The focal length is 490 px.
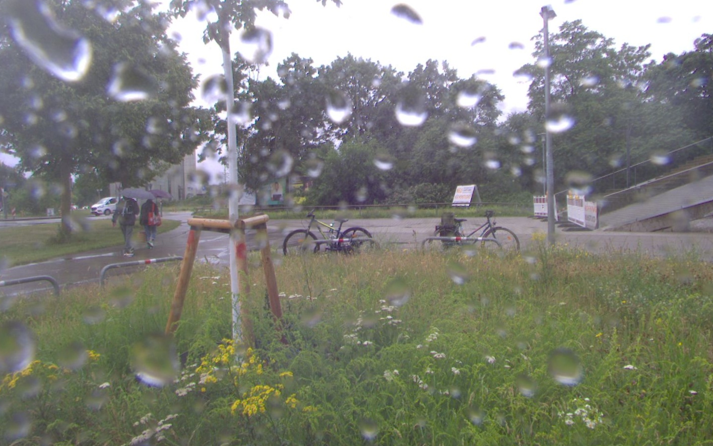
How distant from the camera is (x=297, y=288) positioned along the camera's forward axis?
247 inches

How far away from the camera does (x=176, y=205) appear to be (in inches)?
2577

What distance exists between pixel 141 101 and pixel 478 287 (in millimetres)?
15386

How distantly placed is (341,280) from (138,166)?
87.1ft

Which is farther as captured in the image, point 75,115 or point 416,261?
point 75,115

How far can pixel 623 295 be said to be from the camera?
470 centimetres

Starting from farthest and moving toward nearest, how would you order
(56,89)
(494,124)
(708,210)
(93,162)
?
(494,124) > (93,162) > (56,89) > (708,210)

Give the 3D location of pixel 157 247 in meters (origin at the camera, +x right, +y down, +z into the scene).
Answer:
(-5.97, 0.70, 14.74)

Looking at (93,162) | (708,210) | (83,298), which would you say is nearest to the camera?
(83,298)

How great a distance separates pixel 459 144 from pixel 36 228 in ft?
100

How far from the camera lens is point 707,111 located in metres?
34.4

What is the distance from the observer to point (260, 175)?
159 feet

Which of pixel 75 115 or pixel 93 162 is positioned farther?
pixel 93 162

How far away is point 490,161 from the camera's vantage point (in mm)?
39793

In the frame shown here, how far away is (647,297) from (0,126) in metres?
16.9

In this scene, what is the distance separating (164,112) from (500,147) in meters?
28.7

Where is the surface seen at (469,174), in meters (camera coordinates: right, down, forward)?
(9.23, -3.80, 39.73)

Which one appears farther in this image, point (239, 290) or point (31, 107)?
point (31, 107)

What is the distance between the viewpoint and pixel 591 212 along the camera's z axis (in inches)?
657

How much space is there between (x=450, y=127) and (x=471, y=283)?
39279 mm

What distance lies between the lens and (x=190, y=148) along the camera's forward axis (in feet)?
97.2

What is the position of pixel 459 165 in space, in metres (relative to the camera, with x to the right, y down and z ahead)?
(8.61, -4.63, 40.41)

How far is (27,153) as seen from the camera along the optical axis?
75.2 ft
